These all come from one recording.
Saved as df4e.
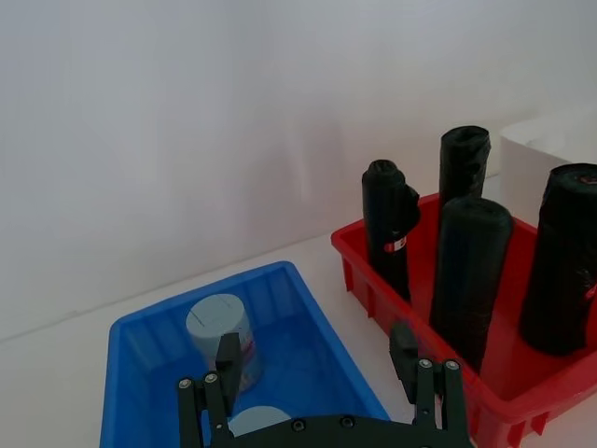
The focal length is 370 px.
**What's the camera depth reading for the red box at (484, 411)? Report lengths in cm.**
22.7 centimetres

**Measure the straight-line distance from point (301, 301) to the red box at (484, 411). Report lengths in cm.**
15.8 centimetres

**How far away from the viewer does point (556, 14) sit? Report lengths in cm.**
49.3 centimetres

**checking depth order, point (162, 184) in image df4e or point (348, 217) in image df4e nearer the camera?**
Point (162, 184) in image df4e

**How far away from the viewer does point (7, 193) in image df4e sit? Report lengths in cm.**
34.9 centimetres

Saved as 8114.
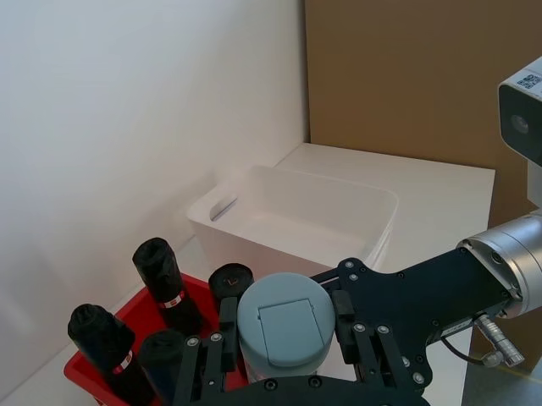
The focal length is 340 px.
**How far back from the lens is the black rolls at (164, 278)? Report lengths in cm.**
38.1 centimetres

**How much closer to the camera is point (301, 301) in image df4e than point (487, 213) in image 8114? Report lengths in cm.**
30.9 centimetres

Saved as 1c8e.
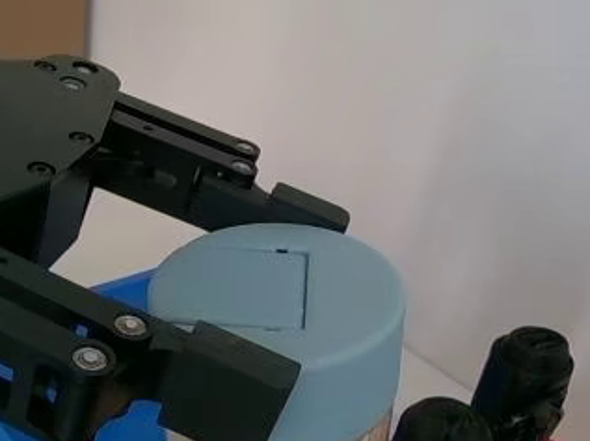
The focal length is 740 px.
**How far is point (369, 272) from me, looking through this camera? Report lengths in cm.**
13.5 centimetres

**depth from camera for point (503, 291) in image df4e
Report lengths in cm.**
38.5 centimetres

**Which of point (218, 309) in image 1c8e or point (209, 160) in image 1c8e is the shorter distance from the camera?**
Point (218, 309) in image 1c8e

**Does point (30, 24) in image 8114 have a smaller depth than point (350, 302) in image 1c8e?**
No

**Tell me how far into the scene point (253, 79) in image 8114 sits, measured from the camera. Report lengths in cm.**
72.7 centimetres

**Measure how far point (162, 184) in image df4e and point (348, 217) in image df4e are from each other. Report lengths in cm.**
24.8 centimetres

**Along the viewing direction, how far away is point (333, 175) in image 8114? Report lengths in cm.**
80.6 centimetres

